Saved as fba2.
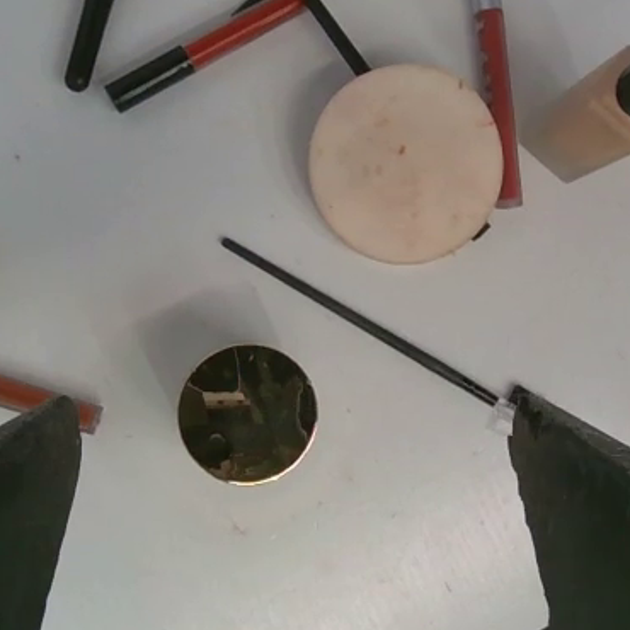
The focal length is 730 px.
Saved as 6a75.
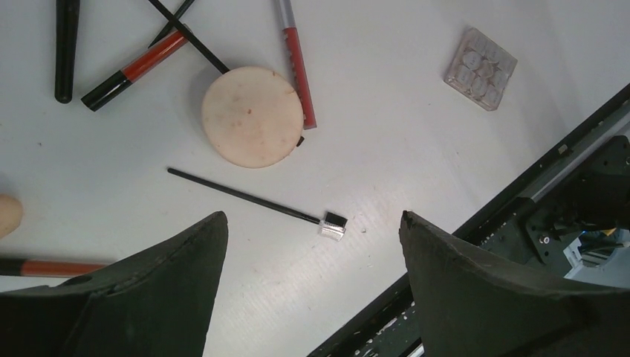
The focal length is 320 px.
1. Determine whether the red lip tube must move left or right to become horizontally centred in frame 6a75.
Right.
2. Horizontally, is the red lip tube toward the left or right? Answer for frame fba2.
Left.
